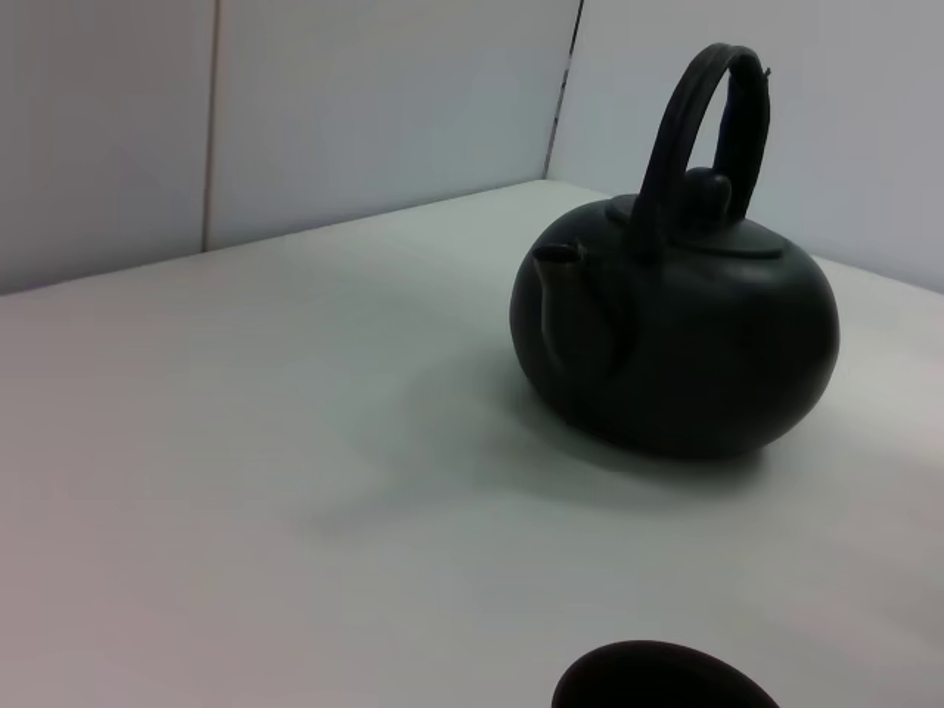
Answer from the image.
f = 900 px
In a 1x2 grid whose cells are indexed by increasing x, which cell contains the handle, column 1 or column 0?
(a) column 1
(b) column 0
(a) column 1
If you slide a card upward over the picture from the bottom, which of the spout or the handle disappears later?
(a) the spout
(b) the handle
(b) the handle
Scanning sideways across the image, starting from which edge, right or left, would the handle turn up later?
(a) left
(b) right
(a) left
